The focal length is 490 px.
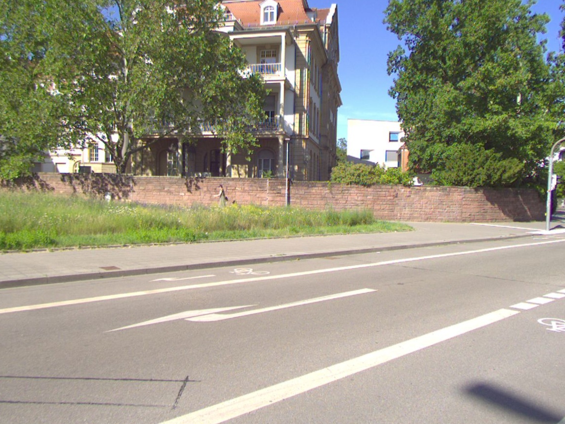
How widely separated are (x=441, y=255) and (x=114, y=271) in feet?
30.7

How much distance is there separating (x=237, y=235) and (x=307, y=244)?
2.28m

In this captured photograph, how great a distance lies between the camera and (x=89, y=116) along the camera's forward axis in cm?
3211

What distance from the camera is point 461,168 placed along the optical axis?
3366cm

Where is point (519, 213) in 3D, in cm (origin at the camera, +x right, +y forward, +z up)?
(1663, 3614, -10)

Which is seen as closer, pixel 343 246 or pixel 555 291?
pixel 555 291

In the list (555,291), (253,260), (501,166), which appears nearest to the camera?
(555,291)

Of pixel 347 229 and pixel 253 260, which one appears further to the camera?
pixel 347 229

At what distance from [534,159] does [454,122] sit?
757cm

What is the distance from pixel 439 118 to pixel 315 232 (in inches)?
859

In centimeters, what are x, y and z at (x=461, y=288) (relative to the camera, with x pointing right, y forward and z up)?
(309, 882, -128)

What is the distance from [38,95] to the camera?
87.4ft

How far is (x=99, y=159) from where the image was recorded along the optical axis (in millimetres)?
66310

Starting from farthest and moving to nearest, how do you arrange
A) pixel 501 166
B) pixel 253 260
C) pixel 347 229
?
pixel 501 166 > pixel 347 229 > pixel 253 260

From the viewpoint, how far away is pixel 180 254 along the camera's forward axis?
11590 mm

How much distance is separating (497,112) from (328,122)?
2211 centimetres

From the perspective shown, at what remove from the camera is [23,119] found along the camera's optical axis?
26.9 meters

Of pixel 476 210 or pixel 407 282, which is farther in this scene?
pixel 476 210

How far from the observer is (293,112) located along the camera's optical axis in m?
42.5

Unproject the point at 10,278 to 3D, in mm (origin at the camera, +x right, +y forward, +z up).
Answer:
(-4612, 7893, -1092)

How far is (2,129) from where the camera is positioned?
105 feet

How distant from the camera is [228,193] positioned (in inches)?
1195

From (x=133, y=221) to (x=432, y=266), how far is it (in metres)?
8.61
